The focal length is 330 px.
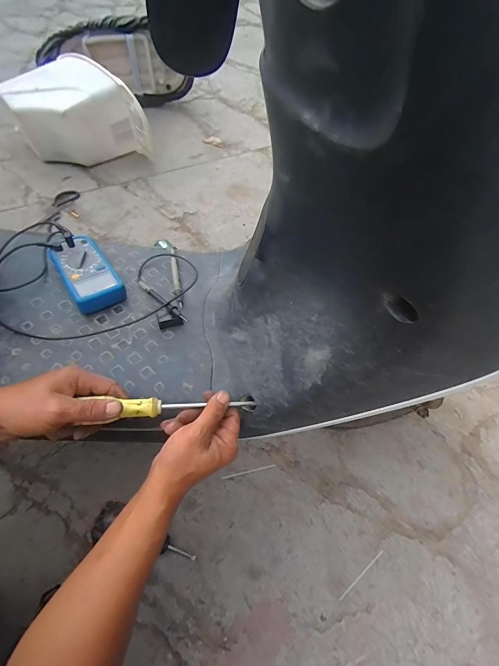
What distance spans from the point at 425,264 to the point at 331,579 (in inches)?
26.08

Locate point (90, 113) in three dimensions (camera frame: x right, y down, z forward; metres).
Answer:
(-0.528, -0.729, 1.088)

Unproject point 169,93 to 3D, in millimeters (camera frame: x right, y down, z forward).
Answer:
(-352, -1052, 1438)

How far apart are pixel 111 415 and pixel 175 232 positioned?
82.0 cm

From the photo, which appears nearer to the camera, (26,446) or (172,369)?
(172,369)

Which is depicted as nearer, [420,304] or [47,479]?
[420,304]

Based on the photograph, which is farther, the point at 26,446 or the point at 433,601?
the point at 26,446

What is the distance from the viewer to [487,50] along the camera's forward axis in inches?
4.03

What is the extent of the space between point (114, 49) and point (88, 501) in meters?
1.512

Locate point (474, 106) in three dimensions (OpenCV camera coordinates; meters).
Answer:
(0.079, -0.079, 0.114)

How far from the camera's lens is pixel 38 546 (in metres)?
0.608

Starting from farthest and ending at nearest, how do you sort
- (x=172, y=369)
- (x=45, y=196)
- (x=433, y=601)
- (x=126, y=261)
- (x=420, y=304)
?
(x=45, y=196) → (x=433, y=601) → (x=126, y=261) → (x=172, y=369) → (x=420, y=304)

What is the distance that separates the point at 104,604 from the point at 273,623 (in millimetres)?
403

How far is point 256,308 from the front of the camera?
409 mm

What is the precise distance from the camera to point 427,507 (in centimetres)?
69.3

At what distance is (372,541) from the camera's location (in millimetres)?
655

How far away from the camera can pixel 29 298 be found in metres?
0.477

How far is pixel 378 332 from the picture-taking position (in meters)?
0.256

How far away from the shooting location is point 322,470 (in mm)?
720

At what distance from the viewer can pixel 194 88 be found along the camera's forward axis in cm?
150.8

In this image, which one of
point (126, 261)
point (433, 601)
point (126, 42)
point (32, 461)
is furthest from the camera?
point (126, 42)

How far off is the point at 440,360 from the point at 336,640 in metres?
0.605

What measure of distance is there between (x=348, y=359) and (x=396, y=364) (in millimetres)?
42
